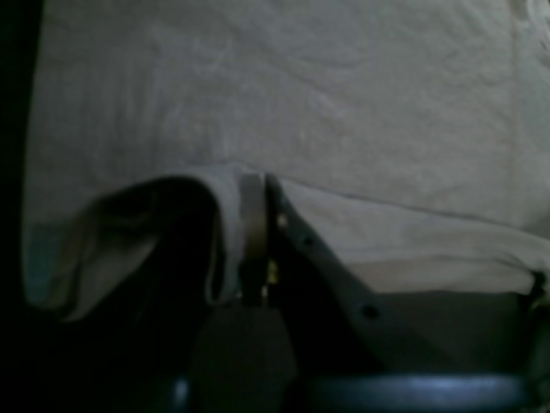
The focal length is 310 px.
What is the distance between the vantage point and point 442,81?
0.938 feet

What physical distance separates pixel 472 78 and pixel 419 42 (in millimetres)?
87

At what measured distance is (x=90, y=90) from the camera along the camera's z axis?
130 millimetres

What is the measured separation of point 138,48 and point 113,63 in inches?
0.58

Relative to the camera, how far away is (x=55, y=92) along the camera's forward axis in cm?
12.2

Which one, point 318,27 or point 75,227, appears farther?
point 318,27

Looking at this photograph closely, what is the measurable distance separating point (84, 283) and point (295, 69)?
163mm

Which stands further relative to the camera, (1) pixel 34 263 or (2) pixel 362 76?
(2) pixel 362 76

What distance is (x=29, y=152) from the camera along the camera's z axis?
11.7cm

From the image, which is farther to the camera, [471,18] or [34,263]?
[471,18]

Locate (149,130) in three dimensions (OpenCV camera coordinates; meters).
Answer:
(-0.060, -0.036, 0.143)

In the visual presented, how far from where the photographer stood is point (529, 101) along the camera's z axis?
15.33 inches

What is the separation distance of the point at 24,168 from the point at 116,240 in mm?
47

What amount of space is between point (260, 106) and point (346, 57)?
8.3 centimetres

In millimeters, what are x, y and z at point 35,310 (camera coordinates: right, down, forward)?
(-91, 40, 109)

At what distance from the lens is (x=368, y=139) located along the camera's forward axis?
231mm

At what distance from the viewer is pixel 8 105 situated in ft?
0.372

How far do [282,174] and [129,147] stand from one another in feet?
0.284

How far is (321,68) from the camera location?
0.206 meters

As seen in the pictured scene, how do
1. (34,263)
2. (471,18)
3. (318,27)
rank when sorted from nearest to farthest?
(34,263)
(318,27)
(471,18)

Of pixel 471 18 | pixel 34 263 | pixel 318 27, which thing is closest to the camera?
pixel 34 263

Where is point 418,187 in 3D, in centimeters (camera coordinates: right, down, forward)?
(11.0, -1.5, 25.2)

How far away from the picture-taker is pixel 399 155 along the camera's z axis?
0.249m
